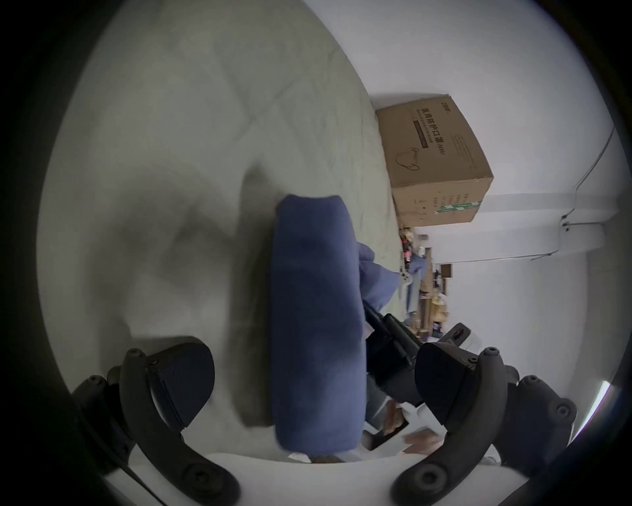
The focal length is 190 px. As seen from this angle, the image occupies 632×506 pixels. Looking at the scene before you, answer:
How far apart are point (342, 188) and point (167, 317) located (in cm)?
23.6

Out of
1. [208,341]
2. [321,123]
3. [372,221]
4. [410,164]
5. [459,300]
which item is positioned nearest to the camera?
[208,341]

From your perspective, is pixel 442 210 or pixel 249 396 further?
pixel 442 210

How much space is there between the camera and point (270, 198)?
12.4 cm

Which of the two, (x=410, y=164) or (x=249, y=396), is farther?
(x=410, y=164)

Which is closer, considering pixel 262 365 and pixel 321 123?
pixel 262 365

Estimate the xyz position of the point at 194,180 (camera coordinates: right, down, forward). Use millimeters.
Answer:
(-61, -37, 76)

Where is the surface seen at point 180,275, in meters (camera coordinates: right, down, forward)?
(-0.062, 0.010, 0.070)

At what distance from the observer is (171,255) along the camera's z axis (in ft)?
0.220

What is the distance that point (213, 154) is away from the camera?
8.5cm

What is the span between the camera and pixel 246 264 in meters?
0.105

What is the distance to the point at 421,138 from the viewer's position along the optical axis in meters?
0.708

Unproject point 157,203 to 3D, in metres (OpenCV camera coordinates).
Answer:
(-0.070, -0.022, 0.061)

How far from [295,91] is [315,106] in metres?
0.047

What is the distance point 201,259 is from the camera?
80 millimetres

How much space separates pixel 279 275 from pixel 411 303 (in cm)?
98.7

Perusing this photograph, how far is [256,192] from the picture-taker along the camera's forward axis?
11.3 centimetres

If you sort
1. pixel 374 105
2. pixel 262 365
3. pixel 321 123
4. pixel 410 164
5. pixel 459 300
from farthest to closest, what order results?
1. pixel 459 300
2. pixel 374 105
3. pixel 410 164
4. pixel 321 123
5. pixel 262 365

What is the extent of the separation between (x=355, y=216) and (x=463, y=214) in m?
1.020

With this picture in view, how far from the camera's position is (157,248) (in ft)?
0.201

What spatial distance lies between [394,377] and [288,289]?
159mm

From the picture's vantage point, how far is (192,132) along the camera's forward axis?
0.235 feet

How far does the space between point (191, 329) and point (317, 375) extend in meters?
0.067
